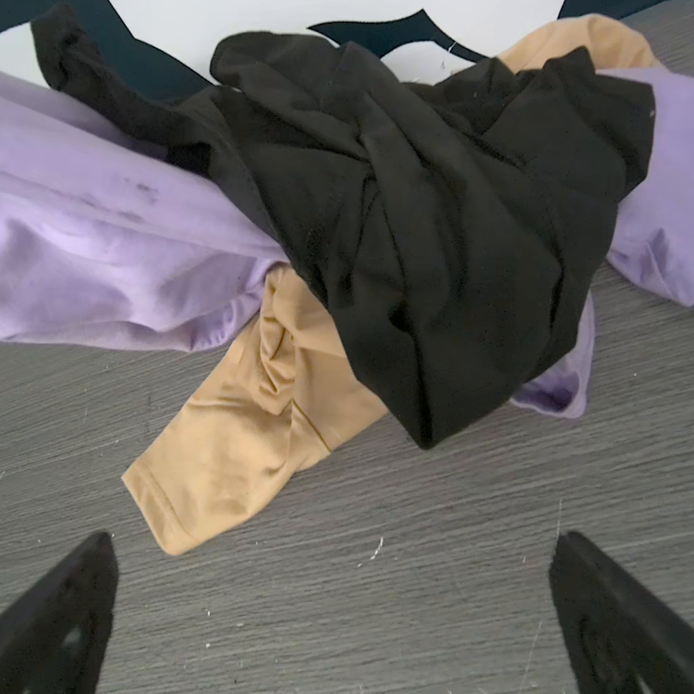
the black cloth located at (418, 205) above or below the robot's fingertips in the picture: above
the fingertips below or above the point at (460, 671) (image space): above
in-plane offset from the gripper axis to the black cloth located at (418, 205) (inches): right: 1.5, then up: 1.2
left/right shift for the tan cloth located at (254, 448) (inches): left: 2.0
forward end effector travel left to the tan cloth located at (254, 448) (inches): 5.9
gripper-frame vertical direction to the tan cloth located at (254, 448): down
